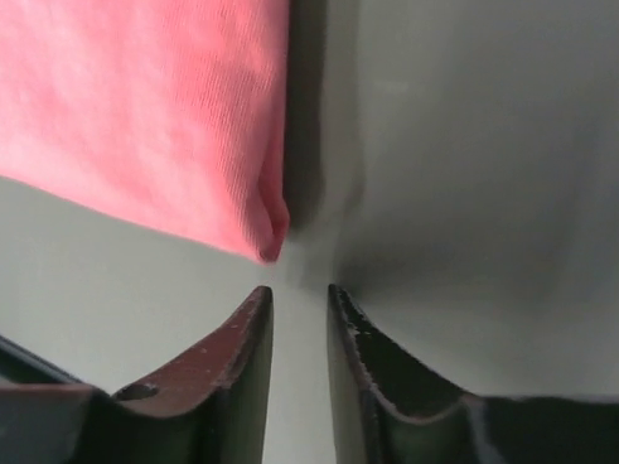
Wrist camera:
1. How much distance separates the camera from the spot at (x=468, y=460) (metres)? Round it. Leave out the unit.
0.03
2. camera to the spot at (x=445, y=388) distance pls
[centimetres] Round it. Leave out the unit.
8
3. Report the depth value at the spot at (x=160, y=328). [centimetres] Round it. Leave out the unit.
21
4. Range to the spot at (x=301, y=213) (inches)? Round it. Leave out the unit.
6
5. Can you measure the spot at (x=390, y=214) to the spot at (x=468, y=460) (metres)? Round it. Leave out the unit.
0.10
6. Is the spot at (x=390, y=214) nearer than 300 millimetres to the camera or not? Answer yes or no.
yes
